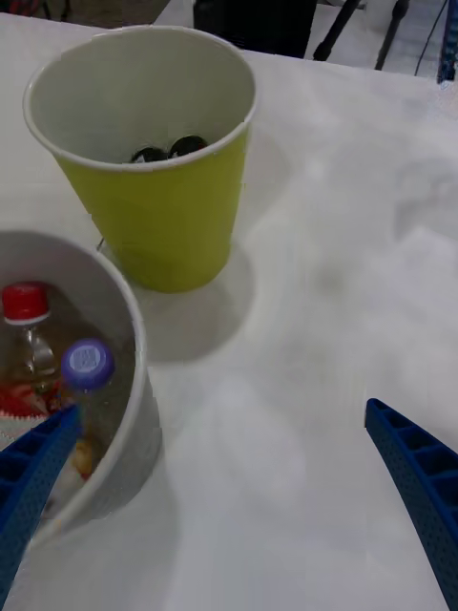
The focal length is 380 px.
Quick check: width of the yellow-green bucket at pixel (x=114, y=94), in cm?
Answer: 19.0 centimeters
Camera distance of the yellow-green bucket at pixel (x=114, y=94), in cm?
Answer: 40.8 centimeters
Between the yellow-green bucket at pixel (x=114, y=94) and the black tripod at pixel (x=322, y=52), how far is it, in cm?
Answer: 116.9 centimeters
